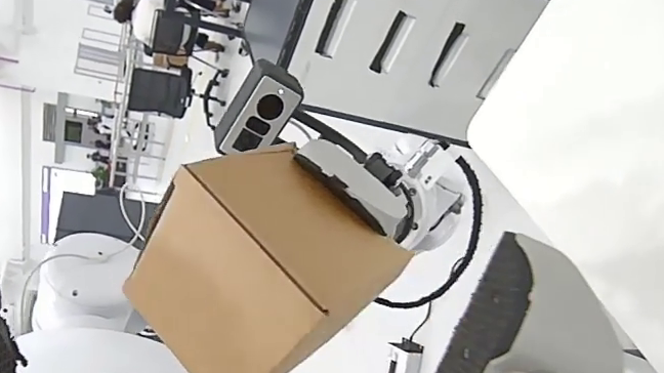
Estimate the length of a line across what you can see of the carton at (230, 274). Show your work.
Actual span: about 10.0 cm
Endpoints: (161, 335), (329, 189)
Apparent span = sqrt((329 - 161)^2 + (335 - 189)^2) = 223 px
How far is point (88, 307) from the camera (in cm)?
51.5
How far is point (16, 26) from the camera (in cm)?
629.6
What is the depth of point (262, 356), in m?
0.186
